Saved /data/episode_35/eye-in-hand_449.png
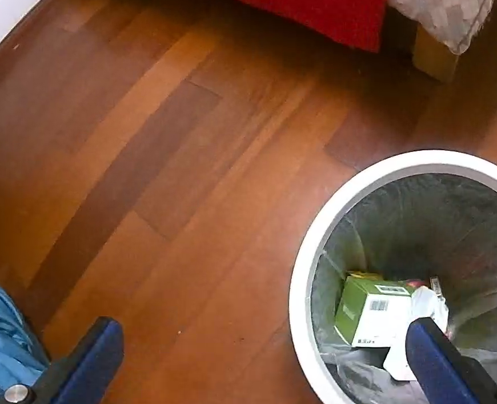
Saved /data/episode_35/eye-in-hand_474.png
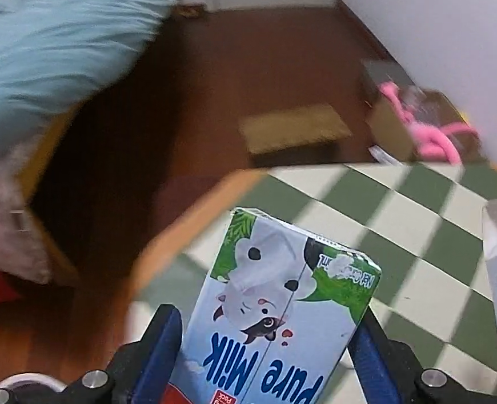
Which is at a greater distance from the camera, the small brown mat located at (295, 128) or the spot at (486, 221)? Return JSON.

{"answer": "small brown mat located at (295, 128)"}

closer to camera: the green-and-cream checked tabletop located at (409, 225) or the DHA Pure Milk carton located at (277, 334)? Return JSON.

{"answer": "DHA Pure Milk carton"}

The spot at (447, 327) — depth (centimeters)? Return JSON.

{"answer_cm": 31.6}

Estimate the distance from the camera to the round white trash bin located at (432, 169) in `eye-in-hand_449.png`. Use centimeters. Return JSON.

{"answer_cm": 27.2}

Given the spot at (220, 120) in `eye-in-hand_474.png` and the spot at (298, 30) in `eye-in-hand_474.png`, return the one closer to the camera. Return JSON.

{"answer": "spot at (220, 120) in `eye-in-hand_474.png`"}

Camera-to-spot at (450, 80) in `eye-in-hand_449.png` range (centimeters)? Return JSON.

{"answer_cm": 58.6}

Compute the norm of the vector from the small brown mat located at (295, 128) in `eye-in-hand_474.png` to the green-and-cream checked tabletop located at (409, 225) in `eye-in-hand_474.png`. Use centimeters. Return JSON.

{"answer_cm": 55.6}

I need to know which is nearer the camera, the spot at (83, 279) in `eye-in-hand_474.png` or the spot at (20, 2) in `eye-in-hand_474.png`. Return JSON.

{"answer": "spot at (83, 279) in `eye-in-hand_474.png`"}

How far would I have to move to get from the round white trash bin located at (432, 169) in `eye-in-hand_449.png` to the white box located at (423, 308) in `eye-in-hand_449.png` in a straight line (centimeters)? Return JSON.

{"answer_cm": 17.0}

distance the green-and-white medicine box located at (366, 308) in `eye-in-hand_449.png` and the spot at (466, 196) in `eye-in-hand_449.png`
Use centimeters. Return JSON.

{"answer_cm": 16.3}

